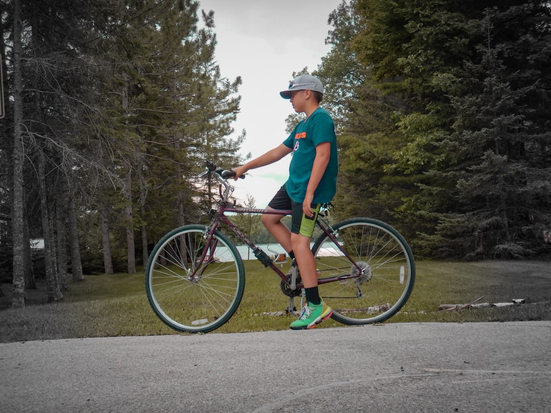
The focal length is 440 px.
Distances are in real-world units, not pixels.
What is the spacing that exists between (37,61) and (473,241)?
14886 millimetres

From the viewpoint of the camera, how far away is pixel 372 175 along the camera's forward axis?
20203 mm

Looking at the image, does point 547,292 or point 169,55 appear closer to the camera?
point 547,292

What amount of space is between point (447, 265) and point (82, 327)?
11.6 meters

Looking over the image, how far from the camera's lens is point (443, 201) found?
1634 centimetres

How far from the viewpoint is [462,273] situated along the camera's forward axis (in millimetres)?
12148

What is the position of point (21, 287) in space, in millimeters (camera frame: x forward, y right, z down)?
(12203, -7002, 2238)

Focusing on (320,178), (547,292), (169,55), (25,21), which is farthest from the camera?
(169,55)

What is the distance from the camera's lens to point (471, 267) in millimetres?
13594

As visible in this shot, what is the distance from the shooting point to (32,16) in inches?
547

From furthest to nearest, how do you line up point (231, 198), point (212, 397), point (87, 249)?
point (87, 249) > point (231, 198) > point (212, 397)

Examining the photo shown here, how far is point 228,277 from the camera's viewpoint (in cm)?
393

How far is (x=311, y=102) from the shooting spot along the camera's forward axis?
3754 millimetres

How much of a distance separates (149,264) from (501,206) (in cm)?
1484

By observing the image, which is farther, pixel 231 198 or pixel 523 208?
pixel 523 208

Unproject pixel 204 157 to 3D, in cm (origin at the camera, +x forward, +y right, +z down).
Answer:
(2683, -429, -295)

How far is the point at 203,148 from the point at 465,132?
50.5ft

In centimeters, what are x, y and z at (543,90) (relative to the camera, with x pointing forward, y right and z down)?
(1528, 922, -400)

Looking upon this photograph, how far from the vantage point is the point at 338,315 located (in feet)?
13.7

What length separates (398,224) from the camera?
61.0ft

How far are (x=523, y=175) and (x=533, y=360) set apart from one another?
1449 cm

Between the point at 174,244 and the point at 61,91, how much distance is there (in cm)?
1001

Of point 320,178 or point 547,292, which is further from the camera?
point 547,292
